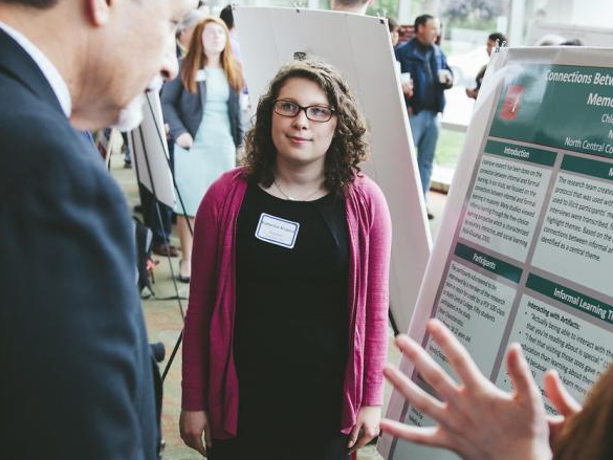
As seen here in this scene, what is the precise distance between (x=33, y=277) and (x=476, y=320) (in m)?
1.07

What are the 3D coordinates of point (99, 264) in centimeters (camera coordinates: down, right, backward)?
(3, -21, -91)

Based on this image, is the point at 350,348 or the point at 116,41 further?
the point at 350,348

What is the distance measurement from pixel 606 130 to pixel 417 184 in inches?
32.8

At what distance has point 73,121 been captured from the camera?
1093mm

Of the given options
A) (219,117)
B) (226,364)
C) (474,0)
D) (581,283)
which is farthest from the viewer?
(474,0)

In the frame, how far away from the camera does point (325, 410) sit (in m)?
2.07

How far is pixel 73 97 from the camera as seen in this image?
1038 mm

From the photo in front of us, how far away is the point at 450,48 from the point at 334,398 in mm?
6990

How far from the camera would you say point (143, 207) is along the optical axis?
6107 millimetres

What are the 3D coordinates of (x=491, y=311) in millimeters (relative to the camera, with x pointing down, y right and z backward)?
(156, 353, -1722)

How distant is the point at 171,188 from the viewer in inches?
181

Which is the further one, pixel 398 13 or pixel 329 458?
pixel 398 13

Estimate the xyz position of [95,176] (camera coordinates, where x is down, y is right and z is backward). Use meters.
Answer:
(-0.05, -0.21, -0.91)

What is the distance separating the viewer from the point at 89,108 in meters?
1.06

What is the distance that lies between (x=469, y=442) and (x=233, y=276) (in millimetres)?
1164

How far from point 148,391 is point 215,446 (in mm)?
1146

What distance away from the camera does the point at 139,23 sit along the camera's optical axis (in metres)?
1.01

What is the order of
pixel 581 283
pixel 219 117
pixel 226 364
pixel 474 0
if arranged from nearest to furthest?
pixel 581 283 < pixel 226 364 < pixel 219 117 < pixel 474 0

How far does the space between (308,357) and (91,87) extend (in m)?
1.14

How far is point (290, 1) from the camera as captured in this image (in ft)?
34.6

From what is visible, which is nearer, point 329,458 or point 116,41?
point 116,41

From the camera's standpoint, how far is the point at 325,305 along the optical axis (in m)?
2.07
